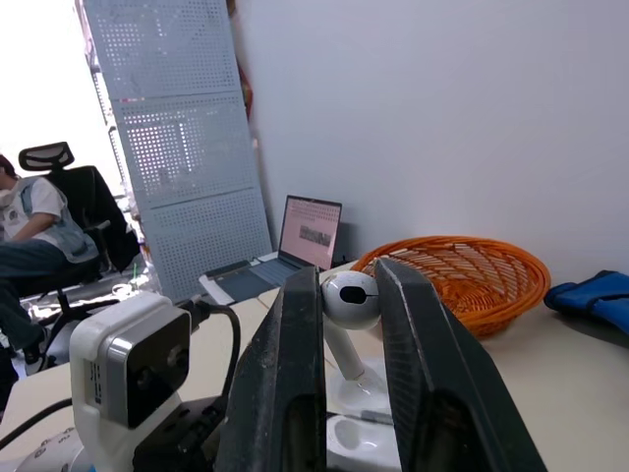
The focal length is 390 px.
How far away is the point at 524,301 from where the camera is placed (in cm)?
45.0

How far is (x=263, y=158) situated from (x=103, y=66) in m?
0.57

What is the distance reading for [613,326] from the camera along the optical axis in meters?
0.49

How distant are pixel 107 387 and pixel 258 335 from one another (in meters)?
0.13

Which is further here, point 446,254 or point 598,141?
point 446,254

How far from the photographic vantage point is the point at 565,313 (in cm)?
51.0

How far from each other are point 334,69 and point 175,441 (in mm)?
906

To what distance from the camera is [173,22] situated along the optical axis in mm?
1229

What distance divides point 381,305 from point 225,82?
4.630 feet

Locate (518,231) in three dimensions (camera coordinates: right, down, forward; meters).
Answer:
(0.329, -0.011, 0.626)

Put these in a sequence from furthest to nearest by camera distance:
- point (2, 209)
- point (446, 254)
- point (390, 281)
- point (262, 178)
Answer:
point (2, 209) → point (262, 178) → point (446, 254) → point (390, 281)

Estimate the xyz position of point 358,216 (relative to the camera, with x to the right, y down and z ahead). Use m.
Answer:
(0.107, -0.055, 1.003)

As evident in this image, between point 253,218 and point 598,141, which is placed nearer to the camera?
point 598,141

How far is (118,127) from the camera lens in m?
1.23

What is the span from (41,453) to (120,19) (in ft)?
4.29

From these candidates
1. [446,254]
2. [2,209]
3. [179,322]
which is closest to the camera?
[179,322]

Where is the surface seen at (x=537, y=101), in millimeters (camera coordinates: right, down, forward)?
(323, -200, 559)

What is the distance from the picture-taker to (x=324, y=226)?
1.06 m

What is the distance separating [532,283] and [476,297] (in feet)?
0.27

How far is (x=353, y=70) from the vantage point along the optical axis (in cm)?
87.5

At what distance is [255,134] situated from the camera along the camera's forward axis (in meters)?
1.43

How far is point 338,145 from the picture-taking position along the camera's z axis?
3.270ft
